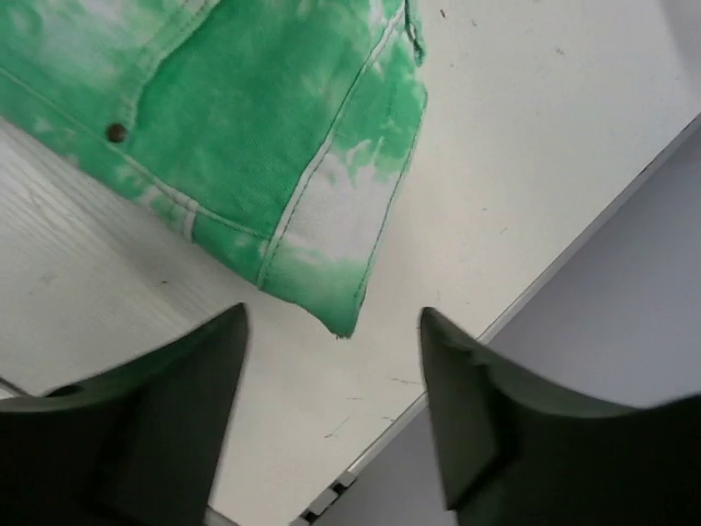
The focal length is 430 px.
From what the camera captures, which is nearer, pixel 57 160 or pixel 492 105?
pixel 57 160

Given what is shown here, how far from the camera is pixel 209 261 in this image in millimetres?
227

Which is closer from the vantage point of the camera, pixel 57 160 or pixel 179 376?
pixel 179 376

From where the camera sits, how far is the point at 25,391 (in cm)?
21.0

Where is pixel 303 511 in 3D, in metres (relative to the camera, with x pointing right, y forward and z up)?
(-0.035, 0.314, -0.178)

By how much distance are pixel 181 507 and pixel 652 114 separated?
1.293 feet

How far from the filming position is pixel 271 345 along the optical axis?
254mm

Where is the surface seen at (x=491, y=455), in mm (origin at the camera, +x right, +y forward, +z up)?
(25, 75, -33)

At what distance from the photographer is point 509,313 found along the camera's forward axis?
1.089ft

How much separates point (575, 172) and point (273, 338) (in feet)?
0.80

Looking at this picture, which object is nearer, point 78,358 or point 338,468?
point 78,358

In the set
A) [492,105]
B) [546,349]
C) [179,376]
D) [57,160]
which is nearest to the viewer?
[179,376]

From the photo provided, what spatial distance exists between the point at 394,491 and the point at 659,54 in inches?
15.03

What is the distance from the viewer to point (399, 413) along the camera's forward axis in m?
0.31

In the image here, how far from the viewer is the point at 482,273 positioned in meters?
0.30

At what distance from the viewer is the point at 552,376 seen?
1.015 ft

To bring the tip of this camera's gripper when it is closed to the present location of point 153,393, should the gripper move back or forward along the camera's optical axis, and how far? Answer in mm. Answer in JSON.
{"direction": "back", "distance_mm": 70}

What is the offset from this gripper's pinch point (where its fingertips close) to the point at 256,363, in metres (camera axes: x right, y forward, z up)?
(-0.049, 0.104, -0.039)

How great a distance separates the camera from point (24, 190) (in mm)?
189

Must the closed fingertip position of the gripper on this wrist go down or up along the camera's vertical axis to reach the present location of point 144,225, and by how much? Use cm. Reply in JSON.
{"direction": "up", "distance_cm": 3.8}

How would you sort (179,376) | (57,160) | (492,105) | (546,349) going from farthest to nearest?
1. (546,349)
2. (492,105)
3. (57,160)
4. (179,376)

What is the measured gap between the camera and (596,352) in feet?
1.00

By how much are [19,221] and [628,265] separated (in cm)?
39.0

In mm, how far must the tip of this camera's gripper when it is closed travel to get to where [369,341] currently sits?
136

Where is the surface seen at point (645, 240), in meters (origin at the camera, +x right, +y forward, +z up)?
(0.232, 0.334, 0.023)

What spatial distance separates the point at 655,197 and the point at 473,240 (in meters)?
0.18

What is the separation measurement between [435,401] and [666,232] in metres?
0.31
